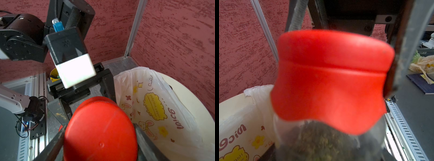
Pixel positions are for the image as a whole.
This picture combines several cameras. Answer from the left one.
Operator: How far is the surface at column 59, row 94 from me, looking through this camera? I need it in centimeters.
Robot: Close to 15.1cm.
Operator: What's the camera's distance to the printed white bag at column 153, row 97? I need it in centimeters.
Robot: It's 35.1cm away.
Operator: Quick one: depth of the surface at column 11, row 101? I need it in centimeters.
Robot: Somewhere near 29.8cm.
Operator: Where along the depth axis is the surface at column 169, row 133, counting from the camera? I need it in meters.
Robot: Looks like 0.345m.
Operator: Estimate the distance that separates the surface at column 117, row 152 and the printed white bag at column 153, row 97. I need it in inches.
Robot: Close to 12.5in.
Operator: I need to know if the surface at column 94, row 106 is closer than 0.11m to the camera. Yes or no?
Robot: yes
